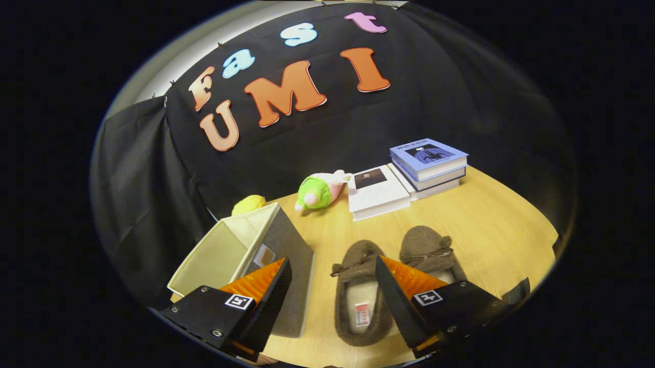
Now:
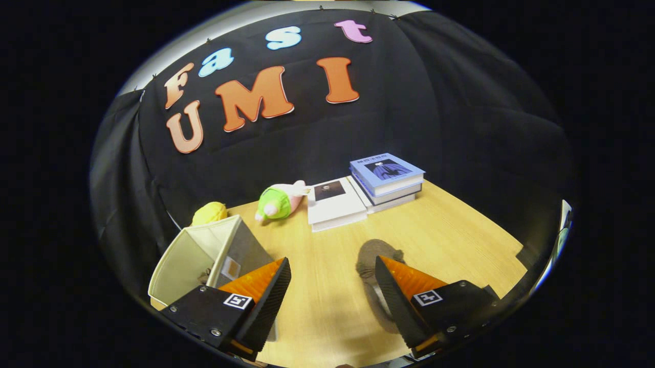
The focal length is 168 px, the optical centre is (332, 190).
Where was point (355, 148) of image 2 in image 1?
[393, 136]
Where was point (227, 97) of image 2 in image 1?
[258, 94]
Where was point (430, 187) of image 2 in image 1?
[474, 173]
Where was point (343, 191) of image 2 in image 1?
[384, 178]
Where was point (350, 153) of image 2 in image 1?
[388, 140]
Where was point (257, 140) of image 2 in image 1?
[293, 133]
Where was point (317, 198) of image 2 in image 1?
[358, 186]
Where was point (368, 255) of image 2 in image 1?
[414, 243]
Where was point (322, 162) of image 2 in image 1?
[362, 151]
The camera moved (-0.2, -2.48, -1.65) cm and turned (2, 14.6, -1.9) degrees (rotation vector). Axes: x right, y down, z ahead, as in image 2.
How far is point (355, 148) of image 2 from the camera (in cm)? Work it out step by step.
In image 1: (393, 136)
Lens distortion: too large to triangulate
Depth ≈ 79.1 cm
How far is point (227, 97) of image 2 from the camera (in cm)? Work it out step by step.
In image 1: (258, 94)
Lens distortion: too large to triangulate
Depth ≈ 55.7 cm
